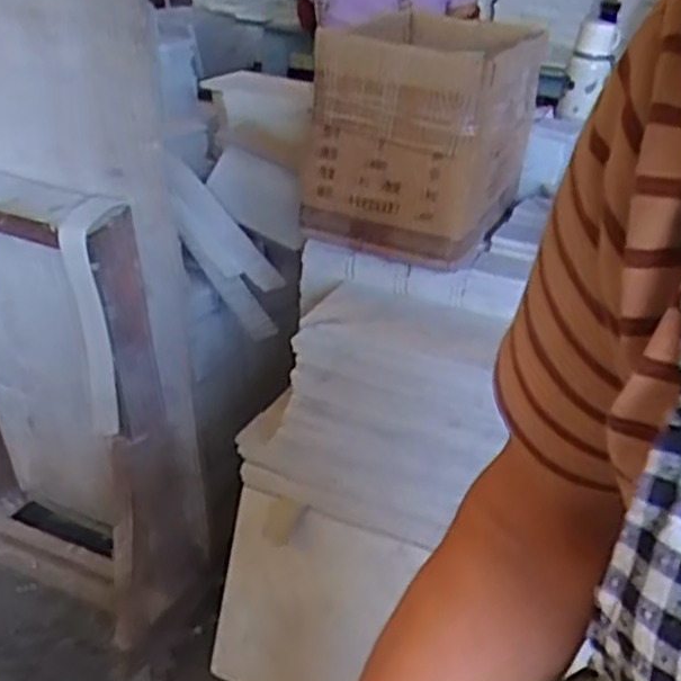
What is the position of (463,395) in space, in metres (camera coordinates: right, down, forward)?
(0.154, 0.069, 1.072)

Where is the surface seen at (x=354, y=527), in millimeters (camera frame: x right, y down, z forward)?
(19, 258, 1178)

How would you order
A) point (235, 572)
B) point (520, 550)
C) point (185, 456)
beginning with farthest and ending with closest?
point (185, 456), point (235, 572), point (520, 550)

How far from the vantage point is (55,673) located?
1.45 m

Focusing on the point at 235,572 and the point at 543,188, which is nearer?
the point at 235,572

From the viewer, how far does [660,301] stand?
0.873 ft

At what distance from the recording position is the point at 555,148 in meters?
1.42

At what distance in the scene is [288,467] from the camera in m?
1.13

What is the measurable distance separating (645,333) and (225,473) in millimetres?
1300

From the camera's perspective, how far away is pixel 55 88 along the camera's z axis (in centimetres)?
95.1

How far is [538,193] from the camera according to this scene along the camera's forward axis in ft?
4.53

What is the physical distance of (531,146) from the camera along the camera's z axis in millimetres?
1402

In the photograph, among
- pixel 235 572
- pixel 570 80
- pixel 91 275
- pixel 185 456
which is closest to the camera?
pixel 91 275

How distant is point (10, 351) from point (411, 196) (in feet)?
2.29

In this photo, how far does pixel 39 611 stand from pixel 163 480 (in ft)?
1.64

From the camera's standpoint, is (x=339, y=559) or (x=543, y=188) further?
(x=543, y=188)

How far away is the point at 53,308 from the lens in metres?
1.19

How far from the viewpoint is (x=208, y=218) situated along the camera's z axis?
129.9cm

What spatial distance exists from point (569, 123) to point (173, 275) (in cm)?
74.2

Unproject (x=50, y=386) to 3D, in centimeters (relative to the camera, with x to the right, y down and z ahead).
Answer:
(-46.0, 7.3, 135.7)

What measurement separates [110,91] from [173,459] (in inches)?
22.47

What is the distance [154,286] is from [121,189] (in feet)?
0.52
